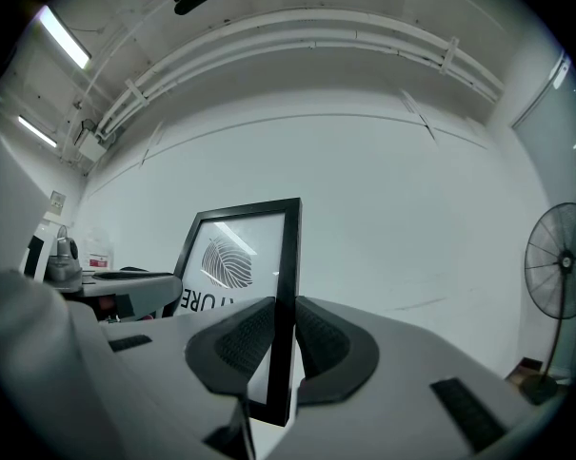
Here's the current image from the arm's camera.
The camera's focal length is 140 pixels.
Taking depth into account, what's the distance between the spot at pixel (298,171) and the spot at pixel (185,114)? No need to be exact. That's roughly 153 centimeters.
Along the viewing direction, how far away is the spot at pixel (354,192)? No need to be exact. Estimated at 61 centimeters.
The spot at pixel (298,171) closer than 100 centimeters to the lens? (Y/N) Y
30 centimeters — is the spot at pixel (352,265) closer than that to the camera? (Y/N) N
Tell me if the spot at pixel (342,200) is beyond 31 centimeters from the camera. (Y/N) Y
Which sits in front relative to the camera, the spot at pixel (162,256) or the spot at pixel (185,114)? The spot at pixel (162,256), by the look of it.
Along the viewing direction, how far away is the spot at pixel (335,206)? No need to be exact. Estimated at 60 centimeters.
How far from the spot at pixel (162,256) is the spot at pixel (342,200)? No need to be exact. Somewhere around 102 centimeters.
